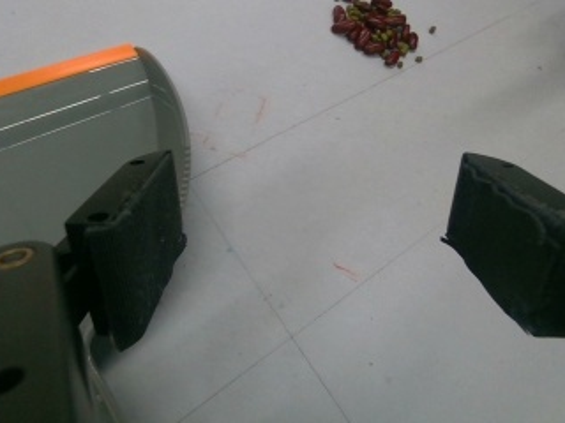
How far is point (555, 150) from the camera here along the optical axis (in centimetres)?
23.7

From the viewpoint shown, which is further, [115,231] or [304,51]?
[304,51]

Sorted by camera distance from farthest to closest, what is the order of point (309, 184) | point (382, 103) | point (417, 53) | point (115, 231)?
point (417, 53) → point (382, 103) → point (309, 184) → point (115, 231)

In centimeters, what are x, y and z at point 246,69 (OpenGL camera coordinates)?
(-2.1, 8.5, -22.8)

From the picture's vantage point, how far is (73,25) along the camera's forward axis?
22.3cm

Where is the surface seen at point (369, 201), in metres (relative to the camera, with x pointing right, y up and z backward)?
(0.047, 0.005, -0.204)

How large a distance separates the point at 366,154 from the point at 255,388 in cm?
13.4

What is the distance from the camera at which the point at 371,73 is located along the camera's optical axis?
0.790 feet

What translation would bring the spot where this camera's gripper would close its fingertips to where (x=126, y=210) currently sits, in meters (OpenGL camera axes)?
(-0.039, -0.004, 0.030)

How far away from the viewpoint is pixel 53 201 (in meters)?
0.182

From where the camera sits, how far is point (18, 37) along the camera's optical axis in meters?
0.215

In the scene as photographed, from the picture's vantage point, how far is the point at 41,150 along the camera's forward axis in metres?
0.191

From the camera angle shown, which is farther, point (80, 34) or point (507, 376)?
point (80, 34)

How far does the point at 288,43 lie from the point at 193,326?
0.585 ft

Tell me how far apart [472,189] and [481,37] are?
231 mm

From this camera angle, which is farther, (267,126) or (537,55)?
(537,55)

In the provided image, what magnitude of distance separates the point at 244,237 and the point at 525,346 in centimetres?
14.8

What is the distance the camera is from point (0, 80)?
20.2 centimetres

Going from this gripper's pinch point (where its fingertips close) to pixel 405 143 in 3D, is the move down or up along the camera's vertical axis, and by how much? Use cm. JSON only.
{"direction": "up", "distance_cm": 3.5}

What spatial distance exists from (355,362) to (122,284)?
126 millimetres

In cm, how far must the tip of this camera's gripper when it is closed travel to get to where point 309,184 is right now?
9.7

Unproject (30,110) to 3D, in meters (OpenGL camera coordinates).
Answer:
(-0.129, 0.052, -0.199)

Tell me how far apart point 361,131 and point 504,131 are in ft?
0.313

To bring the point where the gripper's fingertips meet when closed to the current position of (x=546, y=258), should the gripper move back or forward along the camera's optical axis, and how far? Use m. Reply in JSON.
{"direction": "back", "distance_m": 0.033}

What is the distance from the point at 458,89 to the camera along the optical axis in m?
0.246

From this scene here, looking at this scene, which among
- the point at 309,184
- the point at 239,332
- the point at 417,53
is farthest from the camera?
the point at 417,53

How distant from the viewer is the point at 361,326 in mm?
178
